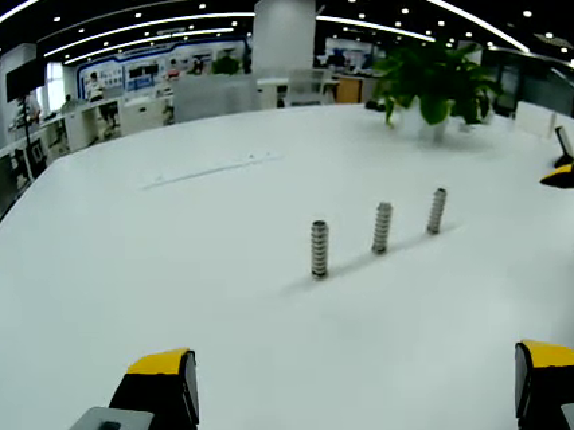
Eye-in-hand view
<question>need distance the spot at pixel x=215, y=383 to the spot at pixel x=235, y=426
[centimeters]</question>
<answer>3.8 cm.</answer>
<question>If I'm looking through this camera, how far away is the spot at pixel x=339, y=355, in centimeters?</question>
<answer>19.3 cm.</answer>
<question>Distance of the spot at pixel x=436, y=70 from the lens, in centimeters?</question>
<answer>54.7 cm.</answer>
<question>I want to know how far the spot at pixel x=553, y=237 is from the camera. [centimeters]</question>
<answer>28.3 cm.</answer>
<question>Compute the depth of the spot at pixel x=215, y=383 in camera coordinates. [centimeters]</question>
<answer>17.7 cm.</answer>
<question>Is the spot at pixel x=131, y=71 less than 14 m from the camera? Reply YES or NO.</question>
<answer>YES.</answer>
